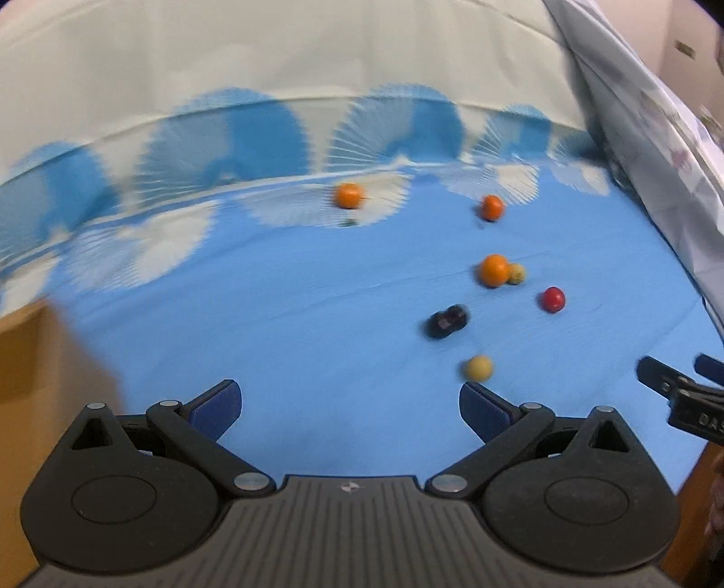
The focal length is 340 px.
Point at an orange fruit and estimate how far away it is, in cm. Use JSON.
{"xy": [493, 272], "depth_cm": 37.4}
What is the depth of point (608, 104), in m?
0.54
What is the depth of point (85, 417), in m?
0.07
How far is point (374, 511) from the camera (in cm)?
5.3
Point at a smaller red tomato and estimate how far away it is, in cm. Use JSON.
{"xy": [551, 299], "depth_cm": 35.8}
